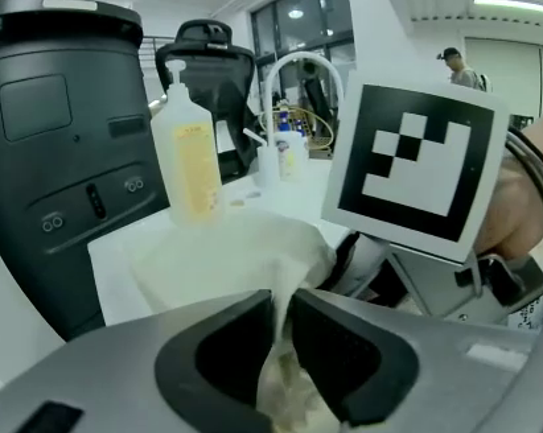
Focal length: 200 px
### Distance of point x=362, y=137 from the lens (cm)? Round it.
7 cm

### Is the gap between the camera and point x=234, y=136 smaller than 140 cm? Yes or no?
yes

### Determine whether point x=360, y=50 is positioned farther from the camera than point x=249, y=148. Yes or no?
yes

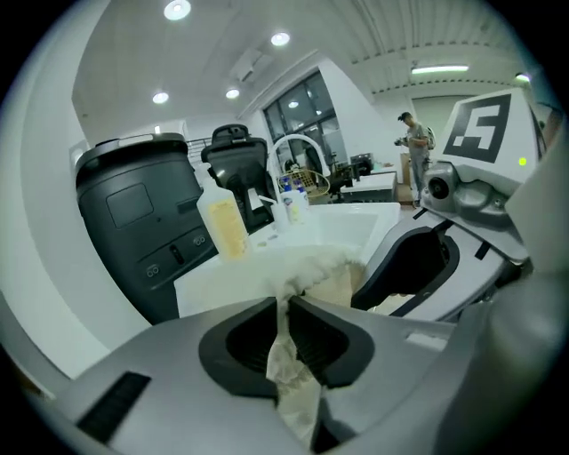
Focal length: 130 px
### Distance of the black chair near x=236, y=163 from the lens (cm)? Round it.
89 cm

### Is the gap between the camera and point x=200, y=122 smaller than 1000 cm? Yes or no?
yes

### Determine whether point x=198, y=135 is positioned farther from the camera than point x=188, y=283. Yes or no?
yes

